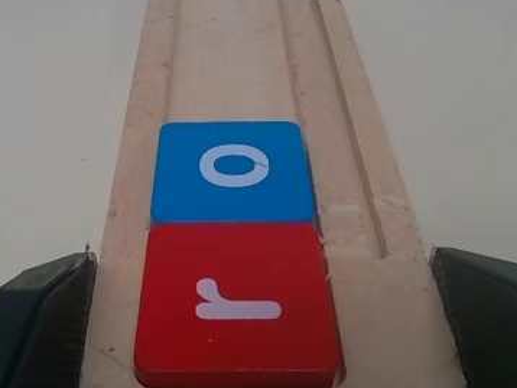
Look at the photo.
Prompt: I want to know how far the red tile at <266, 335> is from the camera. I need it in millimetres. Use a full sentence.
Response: Measured from the camera, the red tile at <266, 335> is 89 millimetres away.

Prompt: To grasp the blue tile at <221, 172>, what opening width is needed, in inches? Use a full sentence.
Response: From the image, the width of the blue tile at <221, 172> is estimated at 1.2 inches.

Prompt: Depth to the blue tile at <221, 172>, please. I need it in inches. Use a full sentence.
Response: Seen from the camera, the blue tile at <221, 172> lies at a depth of 4.6 inches.

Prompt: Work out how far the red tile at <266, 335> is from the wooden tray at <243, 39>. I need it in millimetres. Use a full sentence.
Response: From the red tile at <266, 335> to the wooden tray at <243, 39> it is 103 millimetres.

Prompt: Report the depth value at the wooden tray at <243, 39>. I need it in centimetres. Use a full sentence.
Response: The camera sees the wooden tray at <243, 39> at a depth of 16.4 centimetres.

